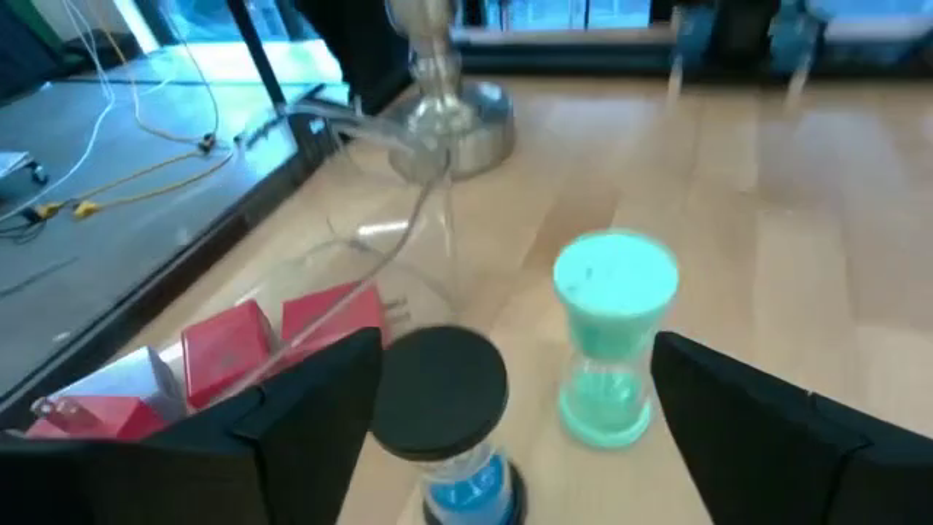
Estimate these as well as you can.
### Check the distance from my fingertips to the teal timer. I need it in cm. Round it. Write numbers in words.
seven centimetres

